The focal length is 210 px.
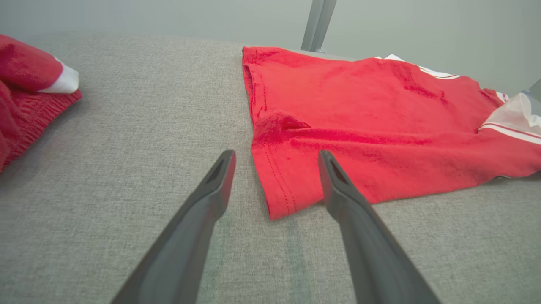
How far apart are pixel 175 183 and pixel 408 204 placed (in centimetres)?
19.3

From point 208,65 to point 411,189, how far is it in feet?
0.872

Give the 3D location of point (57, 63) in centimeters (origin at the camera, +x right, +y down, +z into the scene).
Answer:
(-17.7, -6.9, 16.3)

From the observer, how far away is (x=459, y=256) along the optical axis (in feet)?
0.502

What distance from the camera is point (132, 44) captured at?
28.2 centimetres

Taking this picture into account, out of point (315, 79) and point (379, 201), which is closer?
point (379, 201)

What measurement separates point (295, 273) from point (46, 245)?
15.9 centimetres

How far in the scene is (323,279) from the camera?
133mm

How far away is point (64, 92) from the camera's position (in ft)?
0.539

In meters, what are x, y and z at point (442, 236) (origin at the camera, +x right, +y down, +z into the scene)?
(0.139, 0.073, 0.160)

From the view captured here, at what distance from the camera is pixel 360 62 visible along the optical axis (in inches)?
12.52

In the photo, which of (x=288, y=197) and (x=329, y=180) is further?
(x=288, y=197)

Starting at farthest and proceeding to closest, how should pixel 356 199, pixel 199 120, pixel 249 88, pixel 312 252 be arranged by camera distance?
pixel 249 88 > pixel 199 120 > pixel 312 252 > pixel 356 199

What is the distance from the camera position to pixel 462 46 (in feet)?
2.248

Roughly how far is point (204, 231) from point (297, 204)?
9.1cm

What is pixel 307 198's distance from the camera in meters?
0.154

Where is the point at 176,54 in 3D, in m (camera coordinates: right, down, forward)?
(-0.127, -0.124, 0.277)

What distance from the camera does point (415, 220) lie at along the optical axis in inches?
6.53

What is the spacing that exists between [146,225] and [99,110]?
0.131 metres

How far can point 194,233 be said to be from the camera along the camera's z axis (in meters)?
0.067

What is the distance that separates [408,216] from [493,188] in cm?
11.8

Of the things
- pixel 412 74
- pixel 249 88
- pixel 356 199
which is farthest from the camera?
pixel 412 74

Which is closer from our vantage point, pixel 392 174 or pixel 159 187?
pixel 159 187
